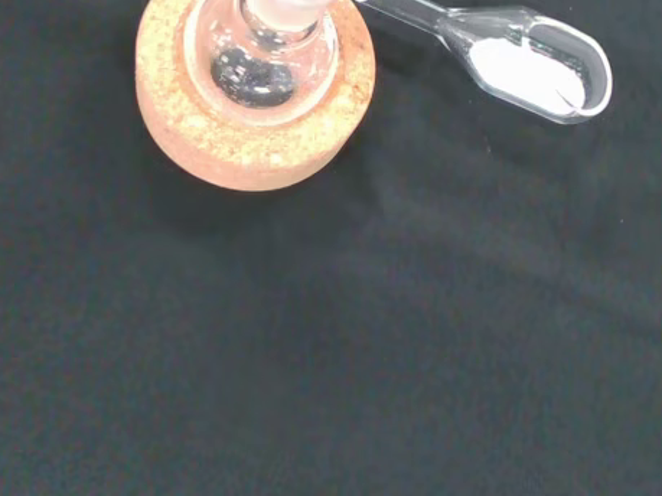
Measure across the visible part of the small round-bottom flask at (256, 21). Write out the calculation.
Actual span ≈ 4.6 cm
Opposite edges: (190, 15), (335, 29)
Span in pixels = √((335 - 190)² + (29 - 15)²) = 146 px
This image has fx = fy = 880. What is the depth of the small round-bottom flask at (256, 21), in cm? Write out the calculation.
Distance = focal length · actual span / span in pixels = 880 · 4.6 / 146 = 27.7 cm
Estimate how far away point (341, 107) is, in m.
0.295
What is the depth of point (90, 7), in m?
0.311
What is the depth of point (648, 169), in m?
0.357
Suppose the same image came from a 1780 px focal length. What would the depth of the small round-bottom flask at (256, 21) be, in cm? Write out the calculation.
Distance = focal length · actual span / span in pixels = 1780 · 4.6 / 146 = 56.1 cm
